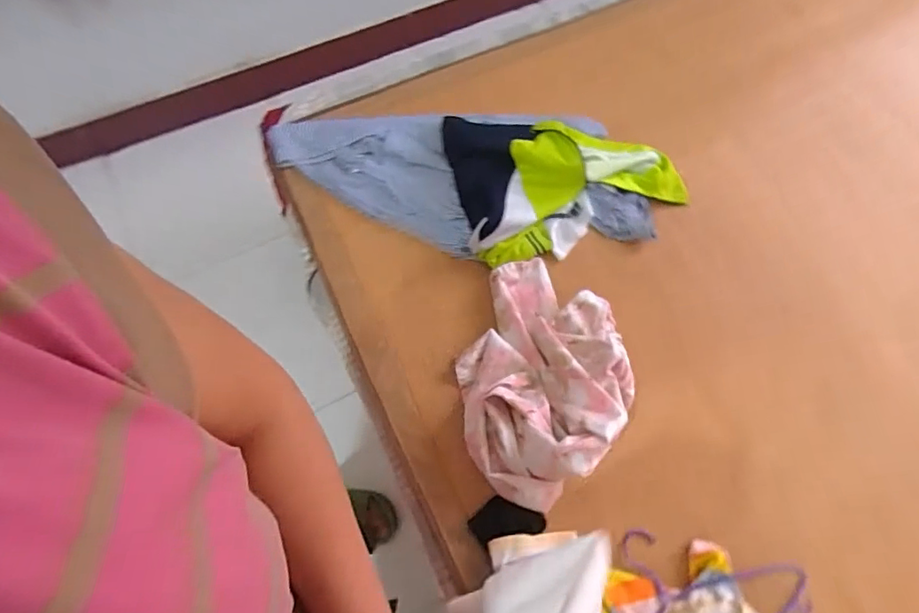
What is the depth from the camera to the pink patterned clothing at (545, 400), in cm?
84.0
